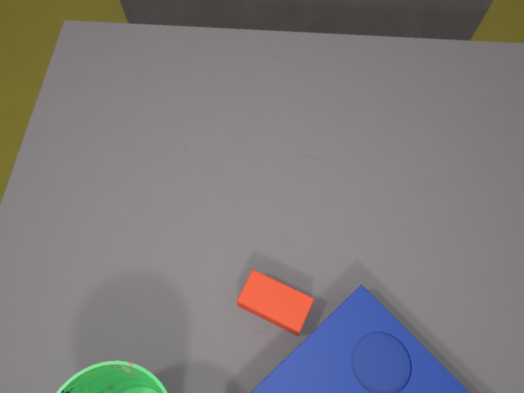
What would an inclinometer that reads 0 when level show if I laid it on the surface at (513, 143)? 0 deg.
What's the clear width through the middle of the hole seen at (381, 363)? 1.8 in.
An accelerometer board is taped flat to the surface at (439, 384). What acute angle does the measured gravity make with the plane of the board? 90 deg.
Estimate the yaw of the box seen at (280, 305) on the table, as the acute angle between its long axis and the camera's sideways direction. 26 deg.
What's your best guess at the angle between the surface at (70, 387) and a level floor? 83 deg.
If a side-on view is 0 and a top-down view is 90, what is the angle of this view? 65 deg.
